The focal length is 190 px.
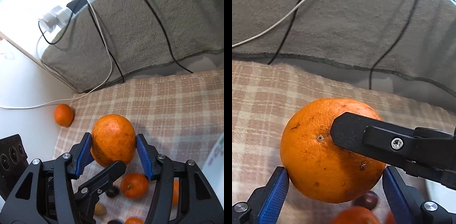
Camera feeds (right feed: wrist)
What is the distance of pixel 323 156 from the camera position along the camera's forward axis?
4.00 inches

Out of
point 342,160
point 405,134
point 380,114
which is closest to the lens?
point 405,134

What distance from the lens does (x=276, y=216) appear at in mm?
83

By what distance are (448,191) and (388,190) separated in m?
0.185

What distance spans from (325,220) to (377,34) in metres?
0.241

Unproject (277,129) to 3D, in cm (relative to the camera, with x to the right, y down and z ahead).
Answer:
(-6.7, 1.7, 18.3)

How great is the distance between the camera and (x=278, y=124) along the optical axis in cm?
18.7

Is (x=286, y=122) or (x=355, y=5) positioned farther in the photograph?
(x=355, y=5)

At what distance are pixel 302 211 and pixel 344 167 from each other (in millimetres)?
76

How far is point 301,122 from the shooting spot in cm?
11.2

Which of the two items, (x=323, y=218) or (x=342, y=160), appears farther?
(x=323, y=218)

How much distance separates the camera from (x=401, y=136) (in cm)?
7.4

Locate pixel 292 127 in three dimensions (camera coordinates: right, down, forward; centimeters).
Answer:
(-3.2, 0.9, 11.3)

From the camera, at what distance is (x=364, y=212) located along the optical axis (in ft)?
0.442

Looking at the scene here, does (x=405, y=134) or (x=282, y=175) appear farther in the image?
(x=282, y=175)

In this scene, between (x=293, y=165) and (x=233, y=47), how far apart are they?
0.211 metres

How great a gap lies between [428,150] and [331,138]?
2.22 inches

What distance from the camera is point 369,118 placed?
91mm

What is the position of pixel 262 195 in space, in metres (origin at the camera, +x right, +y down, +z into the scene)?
(-0.039, 0.040, 0.080)

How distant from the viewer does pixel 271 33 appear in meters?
0.222

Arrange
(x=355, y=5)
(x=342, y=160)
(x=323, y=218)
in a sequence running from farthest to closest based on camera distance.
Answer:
(x=355, y=5) → (x=323, y=218) → (x=342, y=160)

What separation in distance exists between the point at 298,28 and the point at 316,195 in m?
0.204

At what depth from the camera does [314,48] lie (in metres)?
0.253
